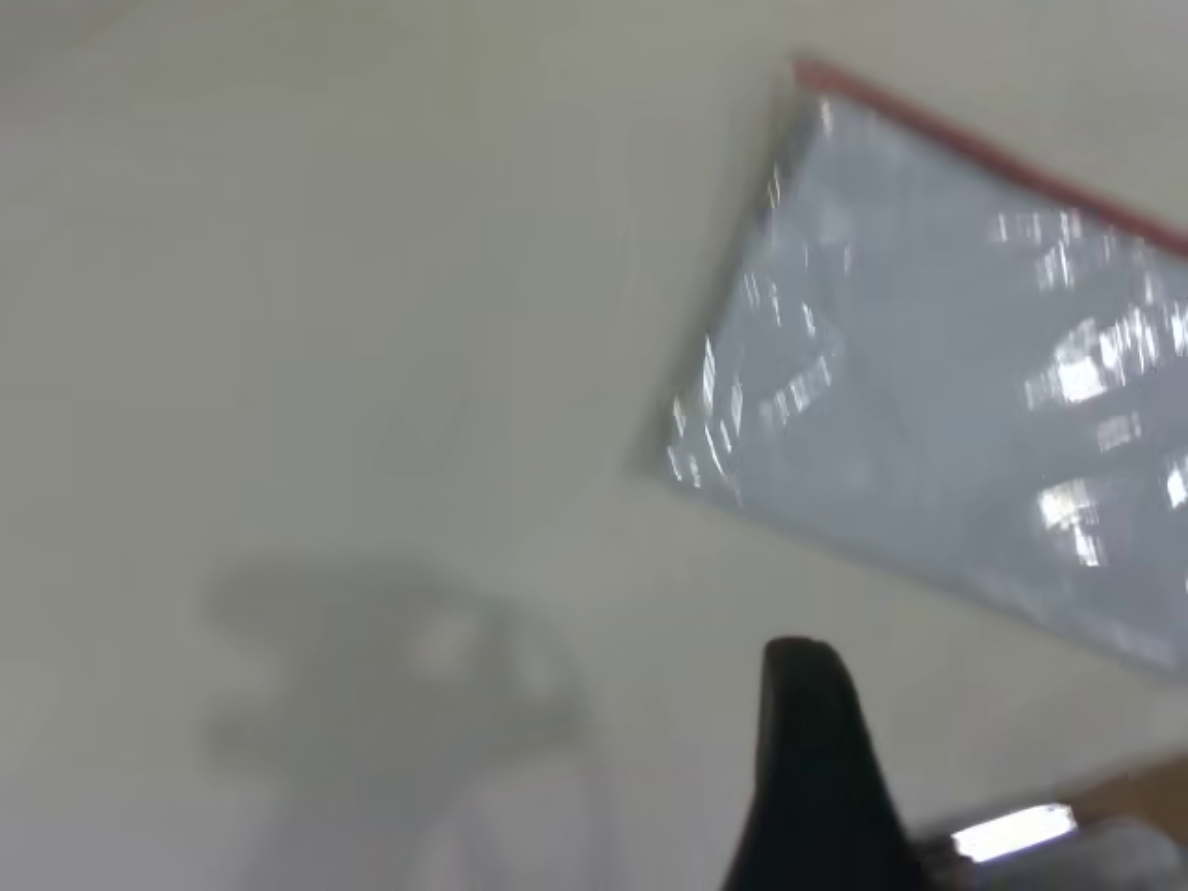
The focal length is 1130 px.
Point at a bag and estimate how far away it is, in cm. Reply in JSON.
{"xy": [966, 372], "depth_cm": 59.4}
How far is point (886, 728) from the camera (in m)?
0.57
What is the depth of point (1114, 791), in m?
0.59
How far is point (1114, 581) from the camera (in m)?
0.60
